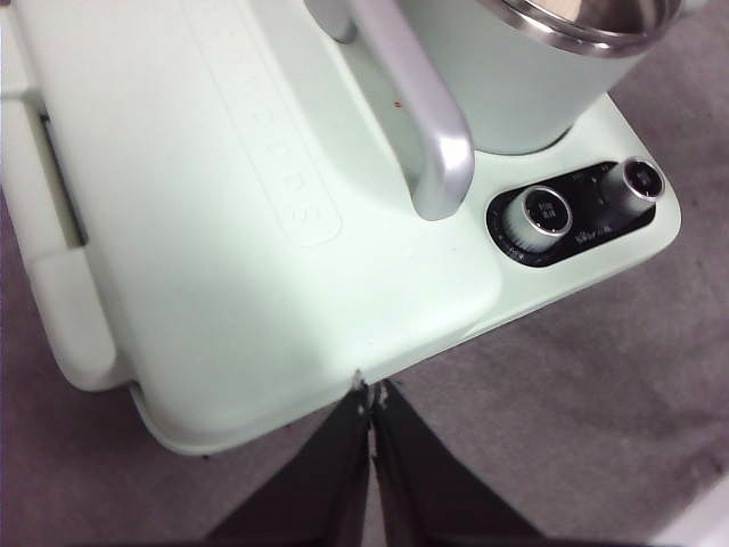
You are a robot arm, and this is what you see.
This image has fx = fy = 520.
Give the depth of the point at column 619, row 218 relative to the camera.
Roughly 32.3 cm from the viewpoint.
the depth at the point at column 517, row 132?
Estimated at 30.5 cm.
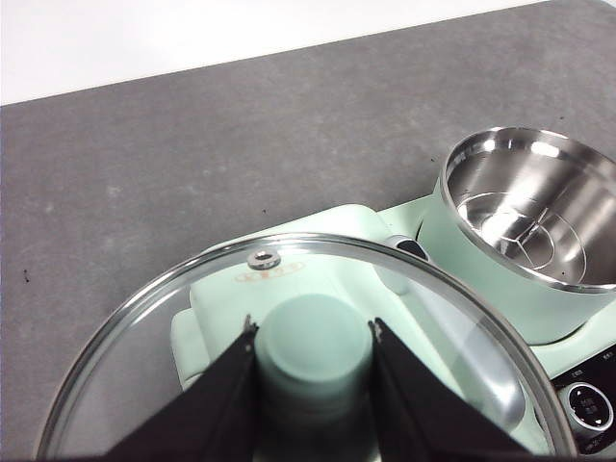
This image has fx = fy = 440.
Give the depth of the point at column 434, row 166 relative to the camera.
Roughly 54.0 cm from the viewpoint.
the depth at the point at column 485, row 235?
Estimated at 38.9 cm.
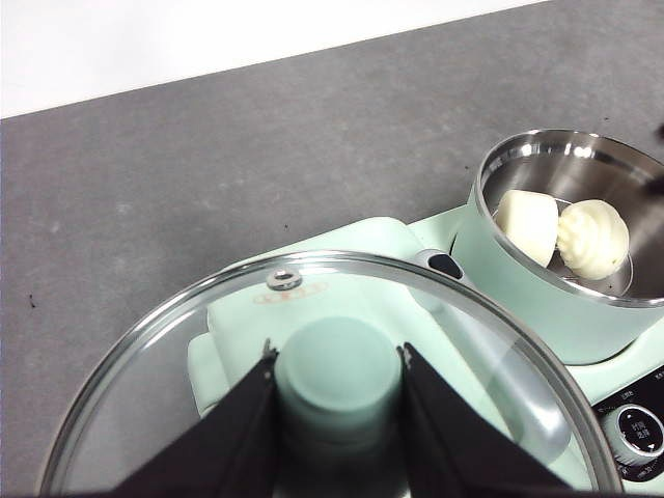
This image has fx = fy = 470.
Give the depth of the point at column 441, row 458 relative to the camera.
Roughly 8.8 cm from the viewpoint.
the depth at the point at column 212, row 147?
Estimated at 54.0 cm.
